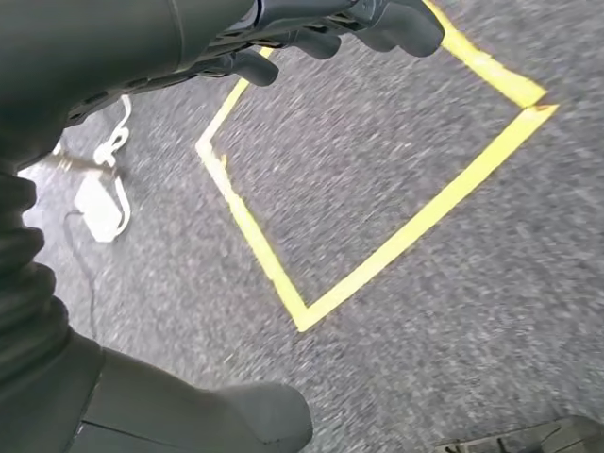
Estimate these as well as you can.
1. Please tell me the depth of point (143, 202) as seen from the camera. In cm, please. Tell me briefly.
Point (143, 202) appears at a camera distance of 77.8 centimetres.
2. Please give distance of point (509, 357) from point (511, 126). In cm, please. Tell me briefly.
The segment joining point (509, 357) and point (511, 126) has a length of 24.9 centimetres.
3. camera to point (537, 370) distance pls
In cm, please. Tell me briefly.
The camera is separated from point (537, 370) by 38.9 centimetres.
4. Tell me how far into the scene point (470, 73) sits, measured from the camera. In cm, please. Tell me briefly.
The camera is separated from point (470, 73) by 47.6 centimetres.
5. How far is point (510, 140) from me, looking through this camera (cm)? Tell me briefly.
Seen from the camera, point (510, 140) lies at a depth of 44.0 centimetres.
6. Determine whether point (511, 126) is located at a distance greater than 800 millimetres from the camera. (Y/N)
N
